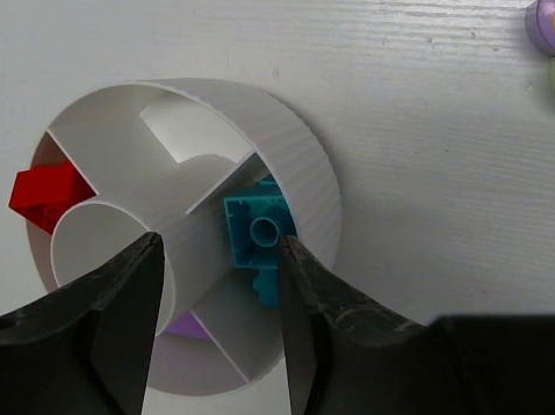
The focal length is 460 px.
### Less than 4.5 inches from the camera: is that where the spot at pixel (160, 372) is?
nope

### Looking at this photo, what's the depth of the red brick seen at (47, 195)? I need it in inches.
approximately 7.7 inches

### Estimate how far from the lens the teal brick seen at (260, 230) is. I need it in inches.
approximately 7.7 inches

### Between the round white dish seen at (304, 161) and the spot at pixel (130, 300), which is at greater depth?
the round white dish seen at (304, 161)

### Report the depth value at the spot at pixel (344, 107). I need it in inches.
approximately 9.7 inches

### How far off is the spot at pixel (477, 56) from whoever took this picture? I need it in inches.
approximately 8.7 inches

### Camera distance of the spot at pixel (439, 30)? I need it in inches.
approximately 8.7 inches

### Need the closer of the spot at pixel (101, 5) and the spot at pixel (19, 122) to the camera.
the spot at pixel (101, 5)

